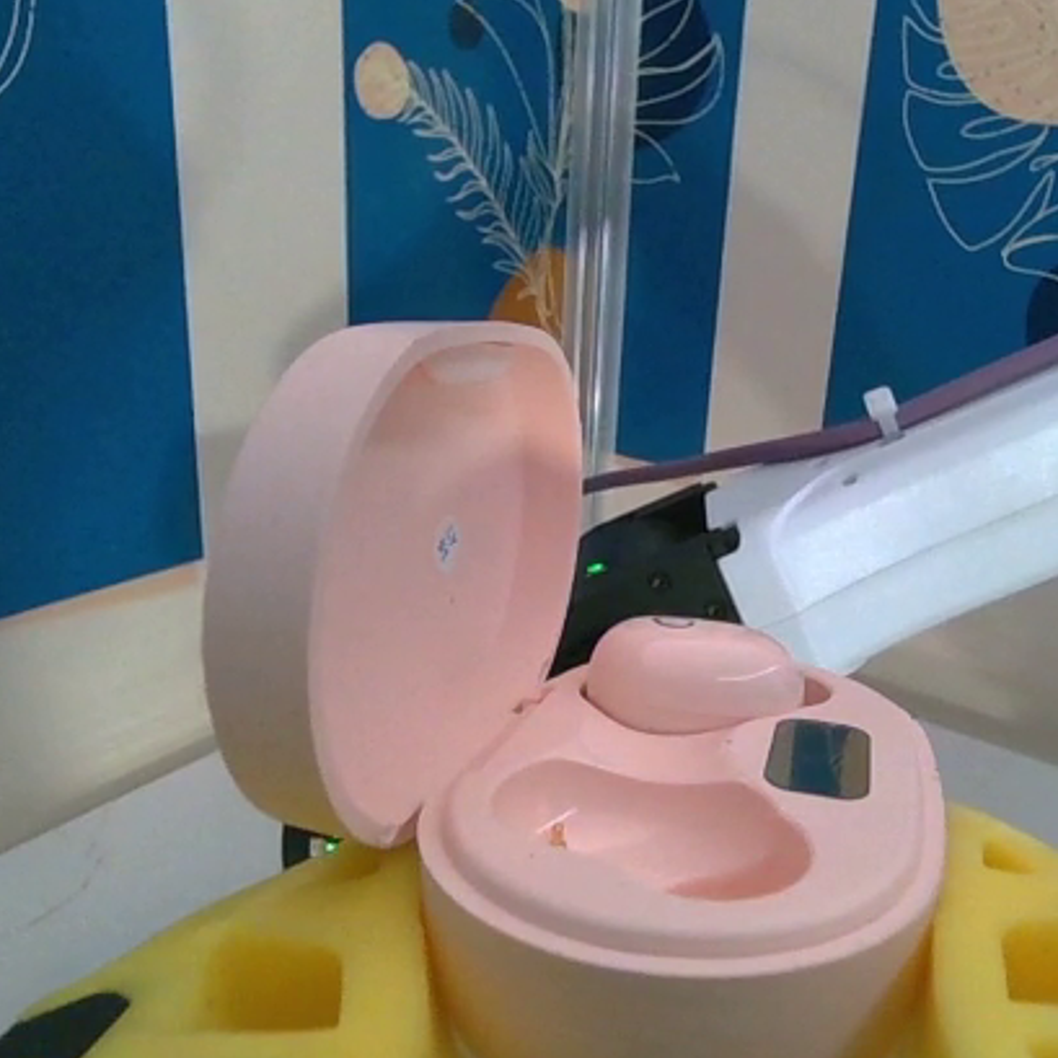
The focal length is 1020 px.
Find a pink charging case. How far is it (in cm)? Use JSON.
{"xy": [684, 839], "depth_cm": 7.6}
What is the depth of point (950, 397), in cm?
29.4
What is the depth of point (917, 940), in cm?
6.7
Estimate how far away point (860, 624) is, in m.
0.286
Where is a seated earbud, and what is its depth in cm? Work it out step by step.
Position in the image: (666, 676)
Opposite edges: (588, 676), (803, 676)
Size in the image = 803 − 588 = 215 px
Real size ≈ 2.0 cm
Distance from the camera = focal length × real size / size in the image = 1020 × 2.0 / 215 = 9.5 cm
